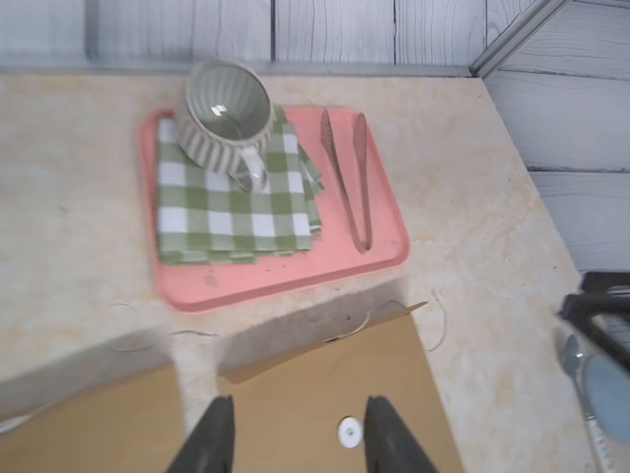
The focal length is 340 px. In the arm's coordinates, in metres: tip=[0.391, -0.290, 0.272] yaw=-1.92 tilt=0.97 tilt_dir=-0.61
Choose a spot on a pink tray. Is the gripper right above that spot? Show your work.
Pink tray: pixel (197, 287)
Where the gripper would land: (190, 396)
Offset right in the image: about -0.005 m (as if seen from straight overhead; perspective puts the point's pixel right of the landing spot)
Offset up in the image: about 0.090 m
Image right, in the arm's axes = (cos(yaw), sin(yaw)) = (cos(-1.92), sin(-1.92)) = (-0.342, -0.940)
Image up, in the arm's axes = (-sin(yaw), cos(yaw)) = (0.940, -0.342)
Move = offset right * image right + offset up * image up = -0.005 * (-0.342, -0.940) + 0.090 * (0.940, -0.342) = (0.086, -0.026) m
Goal = tip + move = (0.391, -0.290) + (0.086, -0.026) = (0.477, -0.316) m
Length of the move = sqrt(0.086^2 + (-0.026)^2) = 0.090 m
Lined up (within 0.02 m)? 0.090 >= 0.02, so no
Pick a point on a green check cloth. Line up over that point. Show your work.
Green check cloth: pixel (221, 224)
Where the gripper would land: (190, 396)
Offset right in the image: about 0.011 m
Offset up in the image: about 0.148 m
Image right, in the arm's axes = (cos(yaw), sin(yaw)) = (cos(-1.92), sin(-1.92)) = (-0.342, -0.940)
Image up, in the arm's axes = (-sin(yaw), cos(yaw)) = (0.940, -0.342)
Move = offset right * image right + offset up * image up = 0.011 * (-0.342, -0.940) + 0.148 * (0.940, -0.342) = (0.135, -0.061) m
Goal = tip + move = (0.391, -0.290) + (0.135, -0.061) = (0.526, -0.351) m
Length of the move = sqrt(0.135^2 + (-0.061)^2) = 0.148 m
Lined up already (within 0.02 m)? 0.148 >= 0.02, so no
